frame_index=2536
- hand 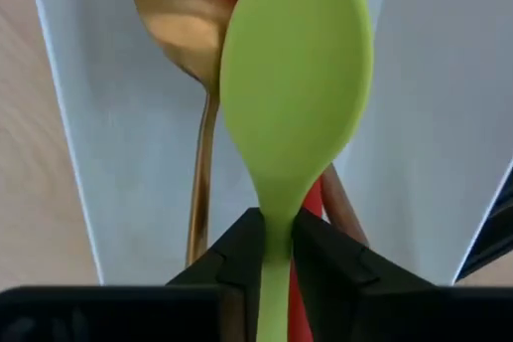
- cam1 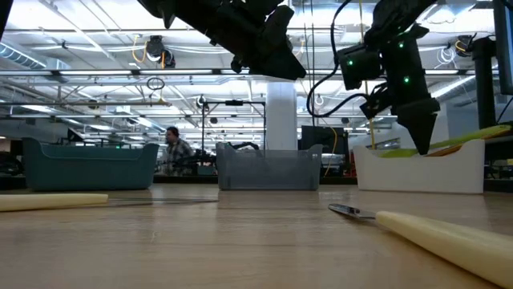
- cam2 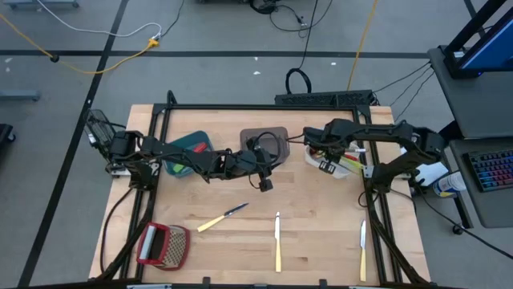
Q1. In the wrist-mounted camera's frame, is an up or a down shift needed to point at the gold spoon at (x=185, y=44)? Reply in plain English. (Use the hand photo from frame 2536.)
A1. The gripper, to aim squarely at the gold spoon at (x=185, y=44), must move in the image up.

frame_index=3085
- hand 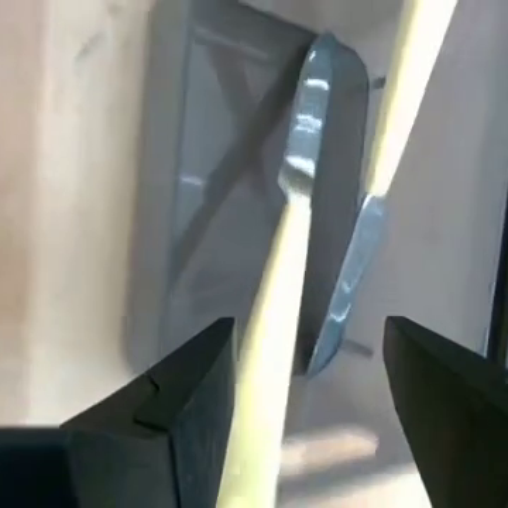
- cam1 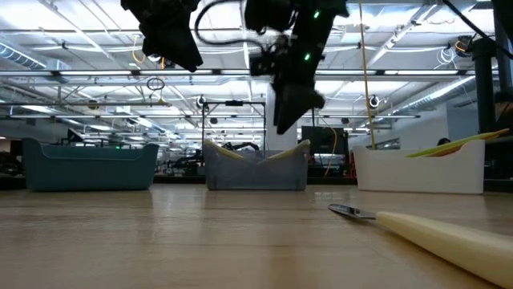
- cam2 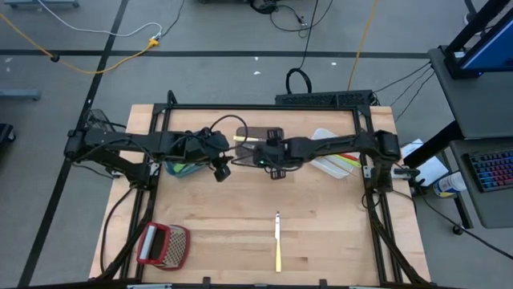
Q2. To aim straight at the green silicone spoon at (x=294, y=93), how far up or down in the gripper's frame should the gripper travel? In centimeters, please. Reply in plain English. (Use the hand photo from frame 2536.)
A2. In the end effector frame, the vertical misalignment between the approach axis and the green silicone spoon at (x=294, y=93) is 4.2 cm up.

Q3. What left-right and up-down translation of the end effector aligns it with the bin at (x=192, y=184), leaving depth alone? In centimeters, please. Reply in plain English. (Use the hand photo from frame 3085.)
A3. The lateral and vertical move bringing the gripper in line with the bin at (x=192, y=184) is 4.2 cm left and 1.6 cm up.

